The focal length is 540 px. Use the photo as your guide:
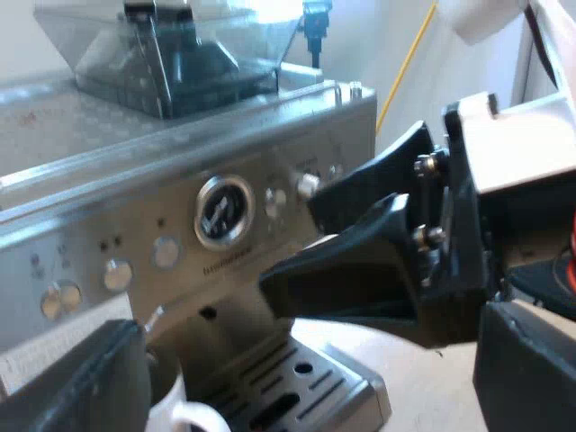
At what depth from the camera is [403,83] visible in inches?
56.51

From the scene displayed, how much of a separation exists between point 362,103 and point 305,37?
3.043 ft

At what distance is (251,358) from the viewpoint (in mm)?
543

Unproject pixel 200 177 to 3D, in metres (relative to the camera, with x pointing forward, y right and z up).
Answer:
(0.303, -0.053, 0.029)

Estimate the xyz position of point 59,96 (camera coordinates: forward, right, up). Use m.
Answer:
(0.403, -0.172, 0.097)

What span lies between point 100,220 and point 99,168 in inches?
1.03

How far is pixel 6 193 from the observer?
0.24 meters

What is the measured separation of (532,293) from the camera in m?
1.01

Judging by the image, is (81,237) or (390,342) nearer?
(81,237)

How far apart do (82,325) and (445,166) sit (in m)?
0.19

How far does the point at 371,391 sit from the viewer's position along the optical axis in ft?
1.66

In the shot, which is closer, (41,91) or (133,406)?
(133,406)

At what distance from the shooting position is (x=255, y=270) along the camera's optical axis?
360 mm

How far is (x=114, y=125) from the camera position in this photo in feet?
1.12

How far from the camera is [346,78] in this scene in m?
1.51

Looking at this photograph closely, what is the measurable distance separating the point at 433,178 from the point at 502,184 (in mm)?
37

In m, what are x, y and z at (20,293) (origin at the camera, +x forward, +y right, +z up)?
(0.247, -0.123, -0.029)

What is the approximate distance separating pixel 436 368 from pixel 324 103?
0.36 metres

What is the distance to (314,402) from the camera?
1.610 feet

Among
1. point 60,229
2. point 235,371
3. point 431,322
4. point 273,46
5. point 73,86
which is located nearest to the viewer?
point 431,322

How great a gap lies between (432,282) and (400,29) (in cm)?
132.1

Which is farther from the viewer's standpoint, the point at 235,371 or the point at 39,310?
the point at 235,371

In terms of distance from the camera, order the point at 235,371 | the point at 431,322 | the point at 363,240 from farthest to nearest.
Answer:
the point at 235,371, the point at 363,240, the point at 431,322
